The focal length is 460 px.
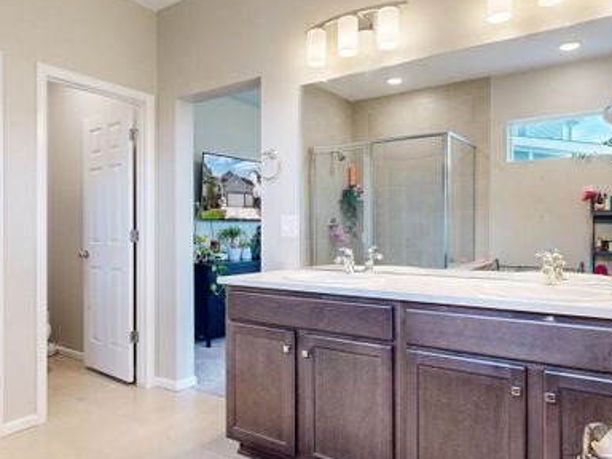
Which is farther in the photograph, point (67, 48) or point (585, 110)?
point (67, 48)

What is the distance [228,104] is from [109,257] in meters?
2.24

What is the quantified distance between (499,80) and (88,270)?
3.18m

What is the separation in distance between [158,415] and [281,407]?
3.69 feet

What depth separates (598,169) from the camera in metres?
1.94

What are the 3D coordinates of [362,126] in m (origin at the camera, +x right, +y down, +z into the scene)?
(0.30, -0.56, 2.55)

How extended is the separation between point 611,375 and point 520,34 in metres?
1.43

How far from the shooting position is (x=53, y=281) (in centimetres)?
405

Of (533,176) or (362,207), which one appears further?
(362,207)

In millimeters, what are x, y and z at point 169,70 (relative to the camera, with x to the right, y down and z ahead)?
(-989, -1136, 3303)

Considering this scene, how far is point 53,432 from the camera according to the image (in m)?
2.52

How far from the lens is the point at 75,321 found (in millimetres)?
3843

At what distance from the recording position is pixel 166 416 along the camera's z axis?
2.76m

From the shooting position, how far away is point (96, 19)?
2995 millimetres

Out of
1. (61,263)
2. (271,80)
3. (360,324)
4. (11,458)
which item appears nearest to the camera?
(360,324)

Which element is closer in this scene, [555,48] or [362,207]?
[555,48]

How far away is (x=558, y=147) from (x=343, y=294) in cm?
111

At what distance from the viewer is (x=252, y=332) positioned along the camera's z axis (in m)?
2.17

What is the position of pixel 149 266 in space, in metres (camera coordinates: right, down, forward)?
(-1.13, 0.27, 3.27)

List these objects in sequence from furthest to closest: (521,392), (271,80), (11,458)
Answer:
(271,80)
(11,458)
(521,392)

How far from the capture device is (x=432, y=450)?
168cm

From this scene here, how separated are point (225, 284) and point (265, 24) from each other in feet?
5.42

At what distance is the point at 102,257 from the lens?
3501mm
